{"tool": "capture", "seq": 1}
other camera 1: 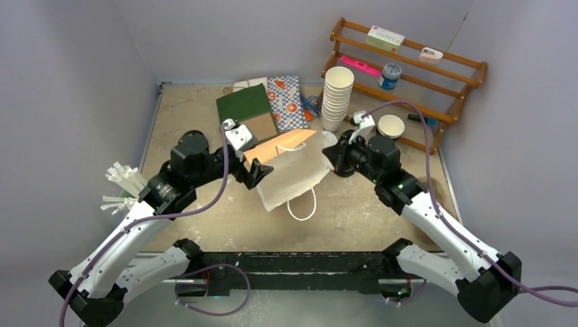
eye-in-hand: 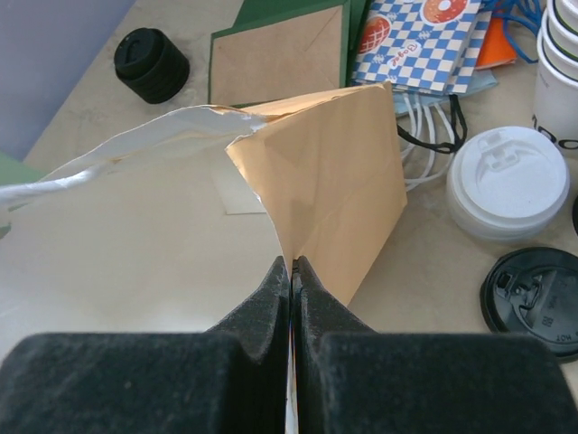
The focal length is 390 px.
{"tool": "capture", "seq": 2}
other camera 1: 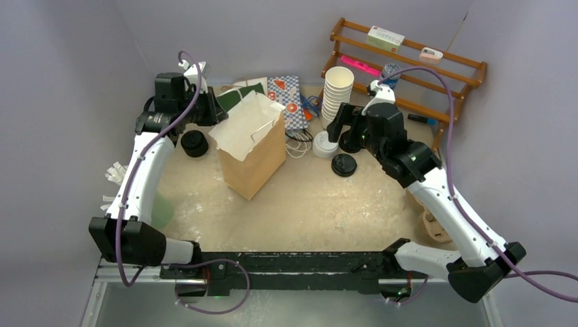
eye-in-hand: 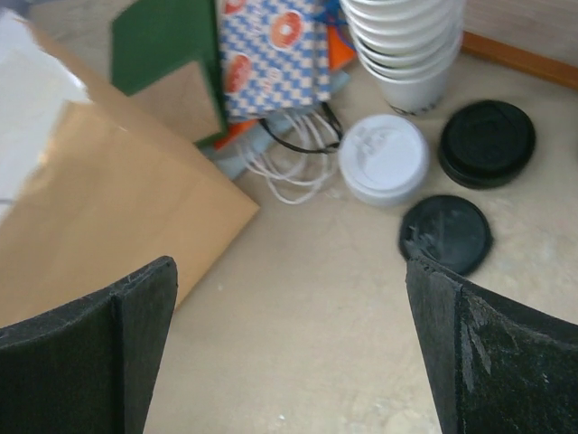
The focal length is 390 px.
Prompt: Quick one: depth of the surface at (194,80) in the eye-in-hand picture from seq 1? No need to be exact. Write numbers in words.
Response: Fifty-six centimetres.

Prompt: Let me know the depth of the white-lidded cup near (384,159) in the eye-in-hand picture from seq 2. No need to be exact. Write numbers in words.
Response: Forty centimetres.

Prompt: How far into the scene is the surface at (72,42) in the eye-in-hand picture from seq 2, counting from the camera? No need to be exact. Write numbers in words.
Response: Sixty-seven centimetres.

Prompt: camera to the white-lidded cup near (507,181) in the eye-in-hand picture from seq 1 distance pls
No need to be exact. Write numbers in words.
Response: Thirty-one centimetres.

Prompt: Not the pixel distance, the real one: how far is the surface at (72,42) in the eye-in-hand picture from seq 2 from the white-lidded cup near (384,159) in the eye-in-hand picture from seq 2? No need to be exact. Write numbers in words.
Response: Fifty-nine centimetres.

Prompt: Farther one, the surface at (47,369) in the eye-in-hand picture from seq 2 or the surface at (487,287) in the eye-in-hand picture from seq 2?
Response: The surface at (487,287) in the eye-in-hand picture from seq 2.

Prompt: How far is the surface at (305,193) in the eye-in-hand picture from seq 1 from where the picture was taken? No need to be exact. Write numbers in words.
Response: Fifteen centimetres.

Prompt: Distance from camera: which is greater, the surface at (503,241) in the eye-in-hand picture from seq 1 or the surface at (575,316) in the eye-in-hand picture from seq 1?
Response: The surface at (503,241) in the eye-in-hand picture from seq 1.

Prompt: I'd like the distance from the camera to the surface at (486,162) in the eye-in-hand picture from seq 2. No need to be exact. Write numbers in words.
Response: Thirty-seven centimetres.

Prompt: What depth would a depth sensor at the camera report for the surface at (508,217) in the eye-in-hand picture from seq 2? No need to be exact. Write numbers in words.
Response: Thirty-nine centimetres.

